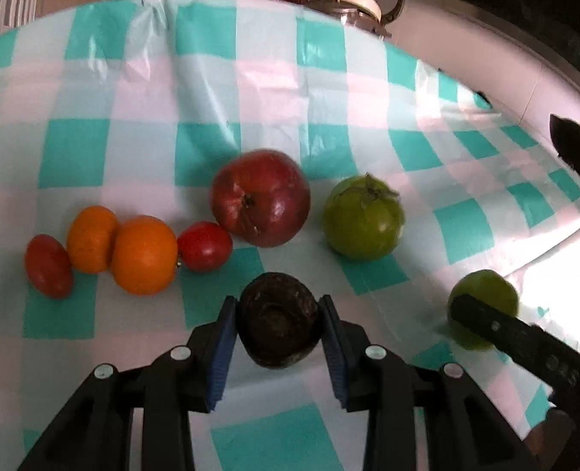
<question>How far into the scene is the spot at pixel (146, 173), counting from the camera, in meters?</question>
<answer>Estimated at 0.171 m.</answer>
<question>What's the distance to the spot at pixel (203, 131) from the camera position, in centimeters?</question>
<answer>I'd estimate 18.9 cm.</answer>
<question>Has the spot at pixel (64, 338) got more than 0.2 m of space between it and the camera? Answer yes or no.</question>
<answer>no</answer>
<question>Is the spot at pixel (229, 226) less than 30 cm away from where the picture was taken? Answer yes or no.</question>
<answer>yes</answer>
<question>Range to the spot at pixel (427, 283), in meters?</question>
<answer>Looks like 0.198 m.</answer>
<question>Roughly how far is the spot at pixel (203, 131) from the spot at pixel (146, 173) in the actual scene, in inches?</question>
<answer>It comes to 2.2 in.</answer>
